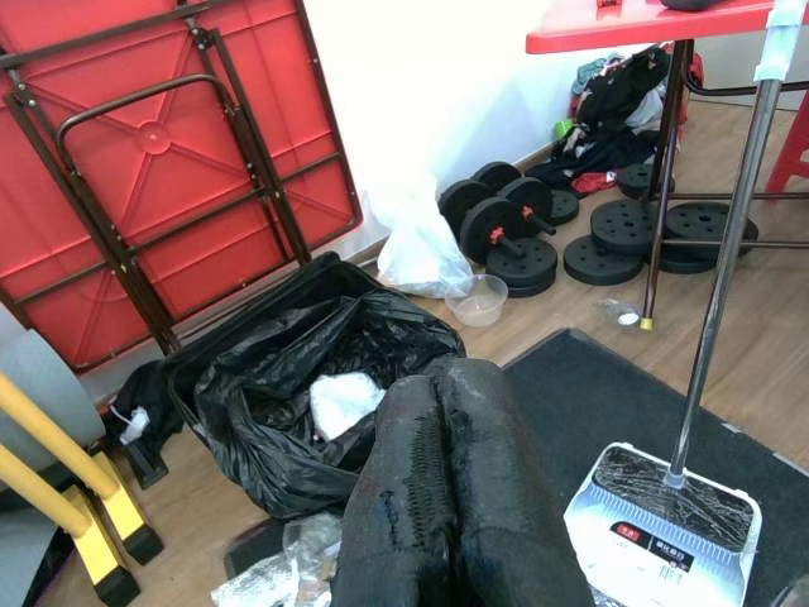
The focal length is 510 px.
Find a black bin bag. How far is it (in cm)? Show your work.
Location: (330, 321)
Edges: (222, 472), (376, 282)
Span in pixels = sqrt((376 - 222)^2 + (472 - 282)^2) = 245 px
Physical span: about 46.2 cm
Distance from the camera = focal length * physical span / span in pixels = 510 * 46.2 / 245 = 96.2 cm
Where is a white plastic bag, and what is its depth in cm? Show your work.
Location: (420, 262)
Edges: (407, 184), (429, 296)
Span in pixels = sqrt((429 - 407)^2 + (296 - 184)^2) = 114 px
Physical span: about 30.9 cm
Distance from the camera = focal length * physical span / span in pixels = 510 * 30.9 / 114 = 138.2 cm
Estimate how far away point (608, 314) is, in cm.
120.9
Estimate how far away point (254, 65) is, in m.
1.072
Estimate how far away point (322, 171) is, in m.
1.260
